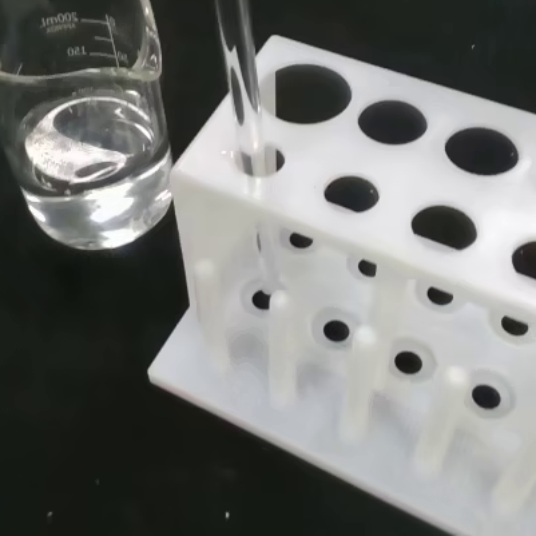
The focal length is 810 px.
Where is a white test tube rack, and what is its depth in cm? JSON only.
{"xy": [460, 284], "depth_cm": 22.3}
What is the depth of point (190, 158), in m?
0.254
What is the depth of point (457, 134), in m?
0.256
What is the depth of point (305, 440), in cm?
28.2
